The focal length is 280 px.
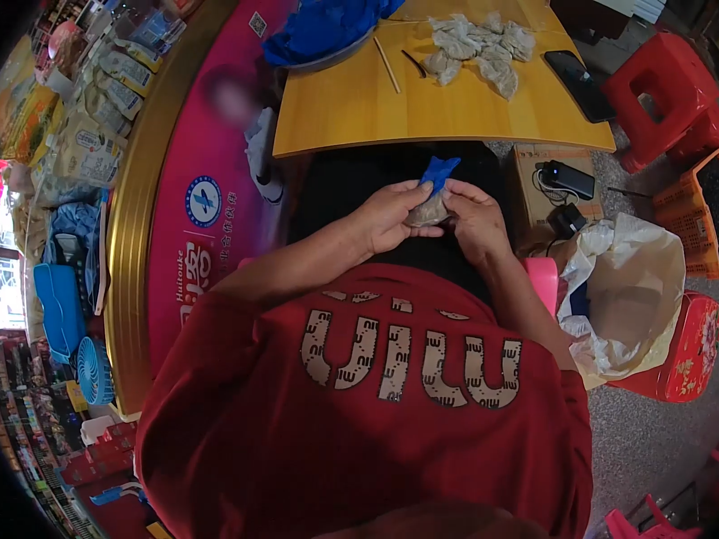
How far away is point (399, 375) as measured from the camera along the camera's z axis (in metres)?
0.173

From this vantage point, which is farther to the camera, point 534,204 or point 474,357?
point 534,204

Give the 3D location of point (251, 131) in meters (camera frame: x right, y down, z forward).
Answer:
(-0.242, -0.296, 0.517)

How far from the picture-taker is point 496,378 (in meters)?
0.169

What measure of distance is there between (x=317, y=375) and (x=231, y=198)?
451 millimetres

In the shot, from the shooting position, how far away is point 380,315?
0.655ft

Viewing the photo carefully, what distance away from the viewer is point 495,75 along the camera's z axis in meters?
0.317

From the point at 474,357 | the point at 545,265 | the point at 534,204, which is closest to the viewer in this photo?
the point at 474,357

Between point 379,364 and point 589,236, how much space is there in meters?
0.480

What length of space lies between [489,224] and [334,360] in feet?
0.720

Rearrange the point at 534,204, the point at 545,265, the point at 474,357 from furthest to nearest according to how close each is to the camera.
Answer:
the point at 534,204, the point at 545,265, the point at 474,357

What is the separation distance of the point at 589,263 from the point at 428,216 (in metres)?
0.344

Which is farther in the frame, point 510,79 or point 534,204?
point 534,204

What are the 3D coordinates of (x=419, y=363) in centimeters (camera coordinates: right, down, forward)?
(4.0, 6.5, 17.9)

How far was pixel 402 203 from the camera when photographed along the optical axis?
0.303 meters

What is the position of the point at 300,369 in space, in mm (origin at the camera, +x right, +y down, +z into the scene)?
(-37, 63, 163)

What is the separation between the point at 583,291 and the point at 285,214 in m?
0.966

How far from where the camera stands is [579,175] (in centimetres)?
56.6

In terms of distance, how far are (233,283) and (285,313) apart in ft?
0.371

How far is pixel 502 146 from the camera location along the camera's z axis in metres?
0.785

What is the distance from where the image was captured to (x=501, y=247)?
275 mm

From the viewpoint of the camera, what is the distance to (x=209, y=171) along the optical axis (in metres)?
0.426

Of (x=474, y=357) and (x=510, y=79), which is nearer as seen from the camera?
(x=474, y=357)
